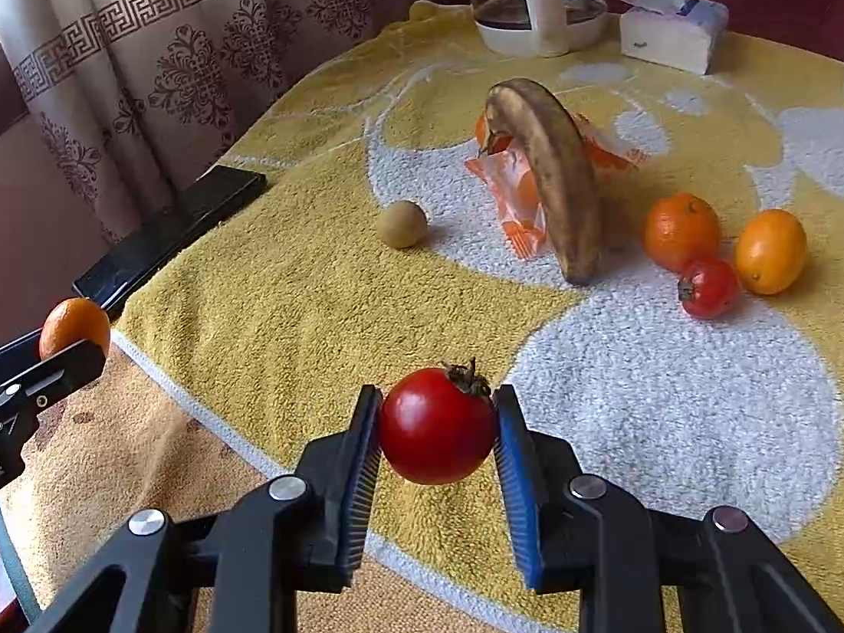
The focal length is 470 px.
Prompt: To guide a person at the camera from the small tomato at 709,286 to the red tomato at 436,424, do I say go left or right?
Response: left

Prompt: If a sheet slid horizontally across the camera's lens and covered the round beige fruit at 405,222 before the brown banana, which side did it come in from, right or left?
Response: left

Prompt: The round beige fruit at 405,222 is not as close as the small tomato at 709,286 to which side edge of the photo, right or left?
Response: right

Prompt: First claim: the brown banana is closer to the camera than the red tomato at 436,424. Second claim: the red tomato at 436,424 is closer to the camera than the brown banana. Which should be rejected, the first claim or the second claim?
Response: the first claim

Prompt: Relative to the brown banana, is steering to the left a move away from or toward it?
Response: away from

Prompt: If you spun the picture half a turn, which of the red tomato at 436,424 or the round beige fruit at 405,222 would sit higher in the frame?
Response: the red tomato

